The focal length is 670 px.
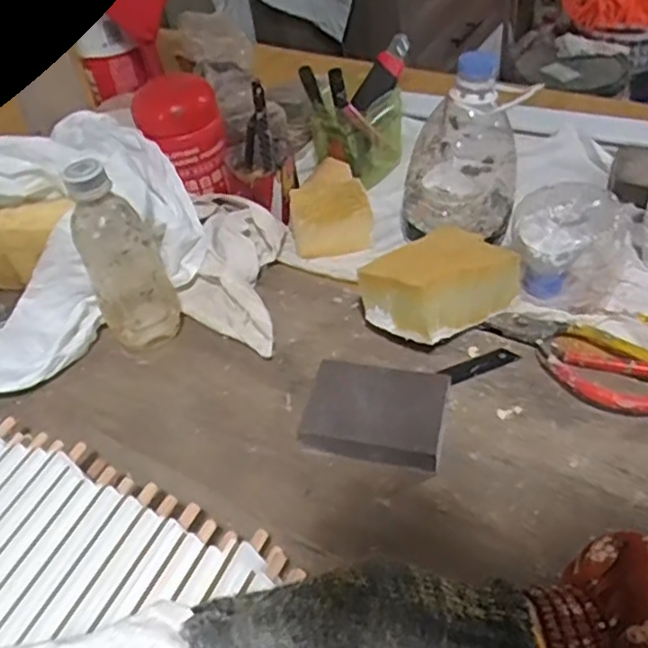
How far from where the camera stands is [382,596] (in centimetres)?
24.6

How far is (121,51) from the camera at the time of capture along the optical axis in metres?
0.739

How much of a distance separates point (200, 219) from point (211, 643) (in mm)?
471

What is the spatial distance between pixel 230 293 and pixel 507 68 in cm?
147.7

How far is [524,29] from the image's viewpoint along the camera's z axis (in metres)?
2.127

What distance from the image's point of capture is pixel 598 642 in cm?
25.9

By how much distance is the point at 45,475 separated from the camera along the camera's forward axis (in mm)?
450

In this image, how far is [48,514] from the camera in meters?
0.430

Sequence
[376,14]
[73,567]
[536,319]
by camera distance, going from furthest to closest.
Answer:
[376,14], [536,319], [73,567]

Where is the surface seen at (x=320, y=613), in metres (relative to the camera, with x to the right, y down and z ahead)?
(-0.001, 0.104, 0.243)

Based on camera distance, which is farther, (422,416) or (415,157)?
(415,157)

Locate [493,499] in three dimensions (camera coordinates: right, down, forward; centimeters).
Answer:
(11.4, 11.7, 45.2)

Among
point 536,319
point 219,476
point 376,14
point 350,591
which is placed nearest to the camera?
point 350,591

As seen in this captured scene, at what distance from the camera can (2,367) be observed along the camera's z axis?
1.808ft

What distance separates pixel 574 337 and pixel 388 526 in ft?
0.744

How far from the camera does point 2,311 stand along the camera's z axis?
1.894 ft

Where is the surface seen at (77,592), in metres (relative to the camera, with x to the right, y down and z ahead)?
(-0.140, 0.153, 0.385)

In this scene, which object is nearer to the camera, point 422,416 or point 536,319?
point 422,416

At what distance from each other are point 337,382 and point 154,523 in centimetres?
16.1

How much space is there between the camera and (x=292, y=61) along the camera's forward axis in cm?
94.2

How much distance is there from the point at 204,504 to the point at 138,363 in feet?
0.500

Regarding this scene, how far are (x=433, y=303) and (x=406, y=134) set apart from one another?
34.5 cm
